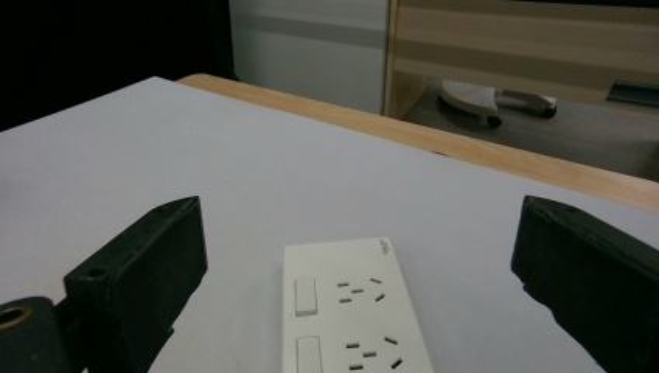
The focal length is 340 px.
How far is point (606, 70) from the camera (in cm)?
113.6
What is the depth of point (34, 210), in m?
0.345
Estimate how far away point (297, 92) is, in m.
1.791
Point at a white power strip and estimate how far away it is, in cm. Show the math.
Location: (350, 325)
Endpoints: (285, 305), (411, 305)
Span in pixels = 411 - 285 = 126 px
Physical span ≈ 8.3 cm
Distance = focal length × physical span / span in pixels = 340 × 8.3 / 126 = 22.4 cm
